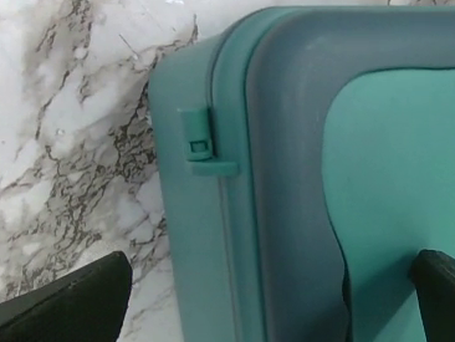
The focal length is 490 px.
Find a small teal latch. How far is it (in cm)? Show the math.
Position in the image: (199, 151)
Edges: (204, 109), (213, 174)
Size in pixels = √((213 − 204)² + (174 − 109)²) = 66 px
Actual size ≈ 1.9 cm
Depth = focal length × actual size ÷ size in pixels = 490 × 1.9 ÷ 66 = 14.1 cm
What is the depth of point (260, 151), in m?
0.12
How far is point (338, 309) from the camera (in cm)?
14.1
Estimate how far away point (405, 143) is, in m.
0.14
